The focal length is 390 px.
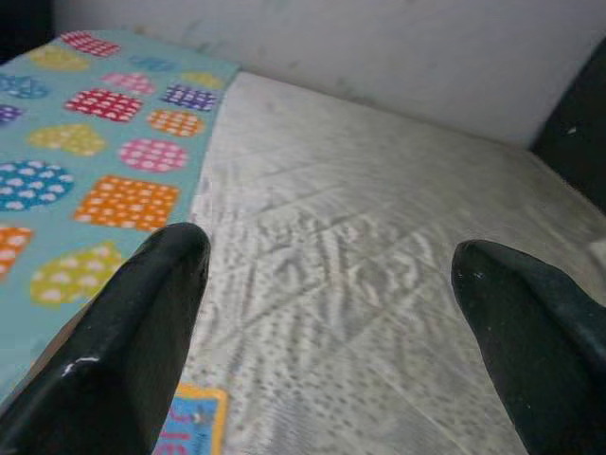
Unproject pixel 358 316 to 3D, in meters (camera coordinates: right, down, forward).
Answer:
(0.075, 0.127, 0.550)

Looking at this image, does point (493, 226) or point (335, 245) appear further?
point (493, 226)

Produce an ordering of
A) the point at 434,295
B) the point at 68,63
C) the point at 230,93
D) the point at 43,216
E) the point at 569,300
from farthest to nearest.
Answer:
the point at 230,93 > the point at 68,63 > the point at 434,295 > the point at 43,216 > the point at 569,300

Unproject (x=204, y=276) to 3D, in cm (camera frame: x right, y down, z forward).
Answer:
(-2.5, 1.2, 9.6)

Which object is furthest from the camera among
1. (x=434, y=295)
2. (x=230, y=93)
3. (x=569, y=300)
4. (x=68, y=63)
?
(x=230, y=93)

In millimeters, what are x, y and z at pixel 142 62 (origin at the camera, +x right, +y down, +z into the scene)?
(-459, -465, 1071)

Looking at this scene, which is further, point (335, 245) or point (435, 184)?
point (435, 184)

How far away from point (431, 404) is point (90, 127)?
759mm

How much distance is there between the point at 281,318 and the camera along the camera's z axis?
0.508 m

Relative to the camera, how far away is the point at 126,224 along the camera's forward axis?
1.854 ft

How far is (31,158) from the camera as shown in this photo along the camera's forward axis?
2.036ft

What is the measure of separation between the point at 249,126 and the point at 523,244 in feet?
2.348

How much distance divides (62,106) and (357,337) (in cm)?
73.2

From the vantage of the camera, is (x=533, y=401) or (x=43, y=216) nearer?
(x=533, y=401)

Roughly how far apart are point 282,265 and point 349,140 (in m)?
0.606

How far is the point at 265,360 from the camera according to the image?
450 millimetres

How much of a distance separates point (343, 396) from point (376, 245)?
322mm

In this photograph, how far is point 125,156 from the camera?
2.307ft

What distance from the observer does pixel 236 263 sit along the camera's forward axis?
0.566 m

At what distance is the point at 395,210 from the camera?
2.735ft

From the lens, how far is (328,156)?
955mm

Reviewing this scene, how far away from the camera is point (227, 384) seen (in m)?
0.415

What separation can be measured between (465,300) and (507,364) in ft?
0.067
